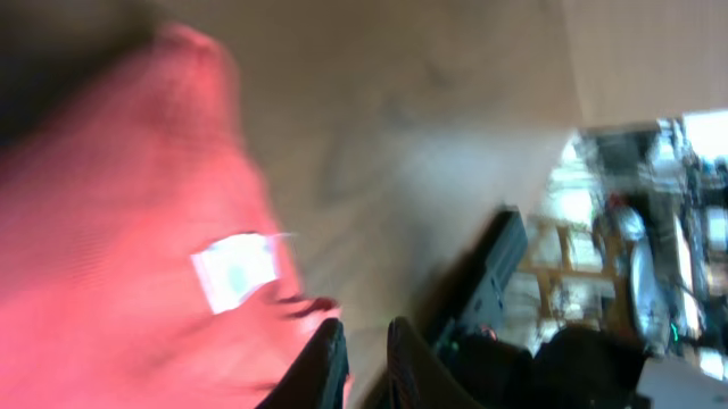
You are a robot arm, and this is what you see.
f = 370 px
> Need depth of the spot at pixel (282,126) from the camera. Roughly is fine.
around 0.24 meters
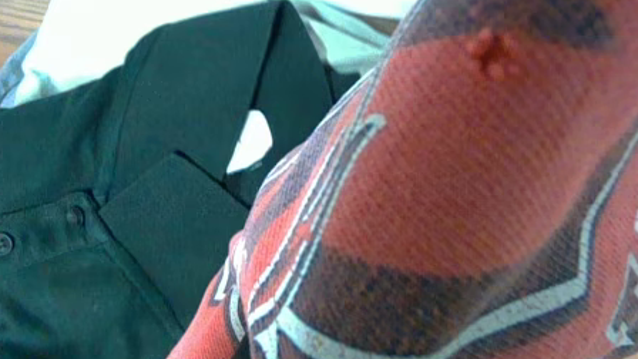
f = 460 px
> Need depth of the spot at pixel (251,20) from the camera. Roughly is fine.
around 0.25 meters
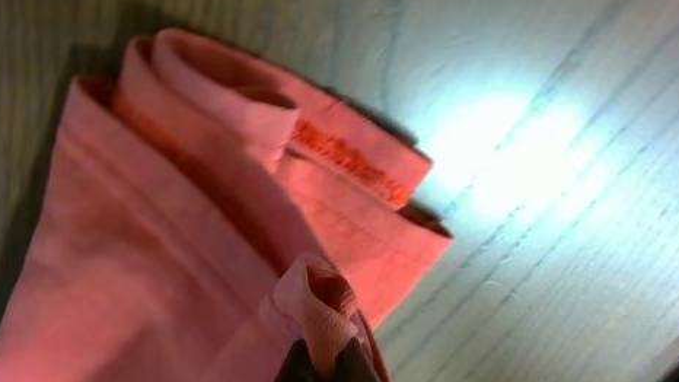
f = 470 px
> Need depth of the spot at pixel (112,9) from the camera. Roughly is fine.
around 0.13 meters
